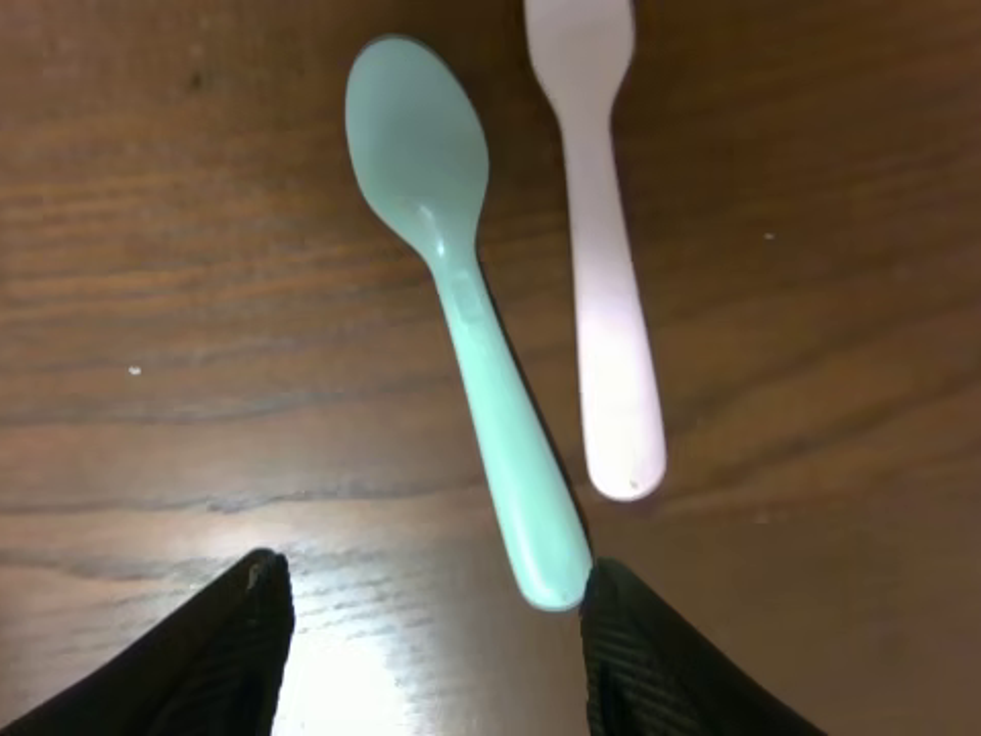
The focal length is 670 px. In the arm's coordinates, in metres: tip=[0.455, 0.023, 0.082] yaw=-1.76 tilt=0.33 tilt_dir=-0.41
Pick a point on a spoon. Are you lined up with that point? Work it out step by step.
Spoon: pixel (419, 154)
Where the gripper would land: (405, 457)
Error right in the picture ≈ 0.003 m
Error up in the picture ≈ 0.081 m
Picture right, in the arm's axes = (cos(yaw), sin(yaw)) = (cos(-1.76), sin(-1.76)) = (-0.188, -0.982)
Picture up, in the arm's axes = (-sin(yaw), cos(yaw)) = (0.982, -0.188)
Move = error right · picture right + error up · picture up = 0.003 · (-0.188, -0.982) + 0.081 · (0.982, -0.188) = (0.079, -0.018) m
New position = tip + move = (0.455, 0.023) + (0.079, -0.018) = (0.534, 0.005) m
Length of the move = √(0.079² + (-0.018)²) = 0.081 m
Lined up (within 0.02 m)? 0.081 ≥ 0.02, so no
